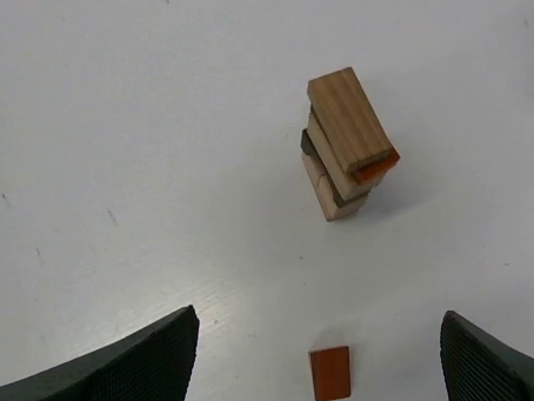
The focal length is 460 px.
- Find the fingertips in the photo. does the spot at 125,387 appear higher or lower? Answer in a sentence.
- The spot at 125,387 is lower in the photo.
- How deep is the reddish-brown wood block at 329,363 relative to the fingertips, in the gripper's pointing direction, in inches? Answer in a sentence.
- The forward distance from the fingertips along the tool axis to the reddish-brown wood block at 329,363 is 3.5 in.
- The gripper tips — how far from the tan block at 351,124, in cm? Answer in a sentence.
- Distance from the claw tips to the tan block at 351,124 is estimated at 16.1 cm.
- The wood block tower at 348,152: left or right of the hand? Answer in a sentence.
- Horizontally, the wood block tower at 348,152 is offset from the gripper to the right.
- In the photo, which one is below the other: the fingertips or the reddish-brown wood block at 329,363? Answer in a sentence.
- In the photo, the reddish-brown wood block at 329,363 is below the fingertips.
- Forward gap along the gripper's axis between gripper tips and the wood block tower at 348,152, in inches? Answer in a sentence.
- The remaining forward travel before the fingers are even with the wood block tower at 348,152 is 5.6 in.
